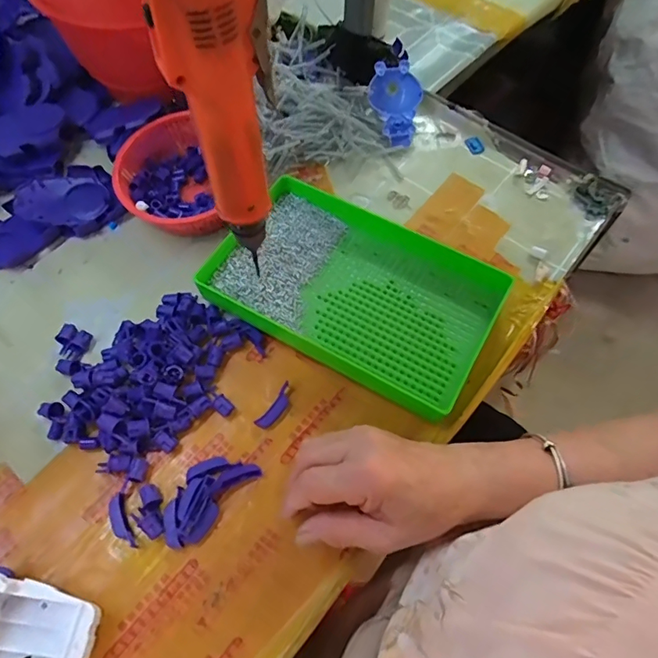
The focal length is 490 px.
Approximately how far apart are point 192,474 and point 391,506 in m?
0.16

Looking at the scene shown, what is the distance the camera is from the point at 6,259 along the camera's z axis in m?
0.48

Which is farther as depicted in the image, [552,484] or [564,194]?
[564,194]

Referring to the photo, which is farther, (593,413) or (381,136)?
(593,413)

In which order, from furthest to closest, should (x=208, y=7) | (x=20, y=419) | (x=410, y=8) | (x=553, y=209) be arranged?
(x=410, y=8) → (x=553, y=209) → (x=20, y=419) → (x=208, y=7)

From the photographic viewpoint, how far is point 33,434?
1.298 ft

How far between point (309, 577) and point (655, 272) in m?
1.31

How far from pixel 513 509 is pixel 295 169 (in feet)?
1.28

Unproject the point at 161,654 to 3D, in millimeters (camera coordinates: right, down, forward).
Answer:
(-112, 217, 329)

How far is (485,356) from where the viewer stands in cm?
42.9

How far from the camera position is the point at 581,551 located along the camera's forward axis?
228mm

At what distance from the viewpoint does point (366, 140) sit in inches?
21.34

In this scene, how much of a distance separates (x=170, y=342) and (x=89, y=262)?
142 millimetres

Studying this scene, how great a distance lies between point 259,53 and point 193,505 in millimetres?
298

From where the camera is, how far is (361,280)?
1.507ft

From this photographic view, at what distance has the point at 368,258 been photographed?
0.47 m

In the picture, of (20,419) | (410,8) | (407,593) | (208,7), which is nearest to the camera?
(208,7)

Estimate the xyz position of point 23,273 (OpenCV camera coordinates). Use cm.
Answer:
(-29.4, -5.4, 47.5)

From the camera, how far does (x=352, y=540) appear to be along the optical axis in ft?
1.06

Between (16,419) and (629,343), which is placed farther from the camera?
(629,343)

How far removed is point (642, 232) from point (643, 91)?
313mm

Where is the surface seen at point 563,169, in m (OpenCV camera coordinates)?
(0.250, -0.169, 0.526)

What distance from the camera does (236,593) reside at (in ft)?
1.13
